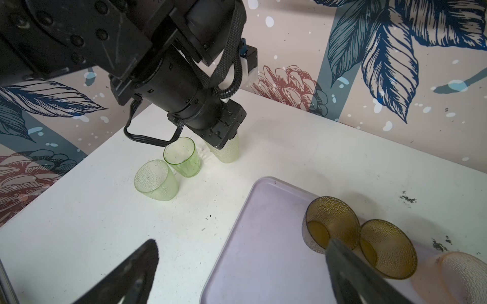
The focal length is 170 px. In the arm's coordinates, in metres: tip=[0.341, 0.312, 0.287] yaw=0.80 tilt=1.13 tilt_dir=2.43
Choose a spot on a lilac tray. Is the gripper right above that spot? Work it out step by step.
Lilac tray: pixel (267, 268)
Going straight down, the gripper lands at: (257, 277)
Error right in the image: about 0.019 m
Error up in the image: about 0.012 m
Image right, in the arm's axes = (cos(yaw), sin(yaw)) = (cos(0.80), sin(0.80)) = (0.697, 0.717)
Image up, in the arm's axes = (-sin(yaw), cos(yaw)) = (-0.717, 0.697)
Move = error right * image right + error up * image up = 0.019 * (0.697, 0.717) + 0.012 * (-0.717, 0.697) = (0.005, 0.022) m
Goal = tip + move = (0.341, 0.312) + (0.005, 0.022) = (0.346, 0.334) m
Distance to move = sqrt(0.005^2 + 0.022^2) = 0.023 m
Lined up (within 0.02 m)? 0.023 >= 0.02, so no
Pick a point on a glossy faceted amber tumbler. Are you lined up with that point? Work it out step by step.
Glossy faceted amber tumbler: pixel (388, 250)
Going straight down, the gripper lands at: (257, 277)
Error right in the image: about 0.218 m
Error up in the image: about 0.029 m
Image right, in the arm's axes = (cos(yaw), sin(yaw)) = (cos(0.80), sin(0.80)) = (0.697, 0.717)
Image up, in the arm's axes = (-sin(yaw), cos(yaw)) = (-0.717, 0.697)
Move = error right * image right + error up * image up = 0.218 * (0.697, 0.717) + 0.029 * (-0.717, 0.697) = (0.131, 0.177) m
Goal = tip + move = (0.341, 0.312) + (0.131, 0.177) = (0.472, 0.489) m
Distance to move = sqrt(0.131^2 + 0.177^2) = 0.220 m
Lined up (within 0.02 m)? 0.220 >= 0.02, so no
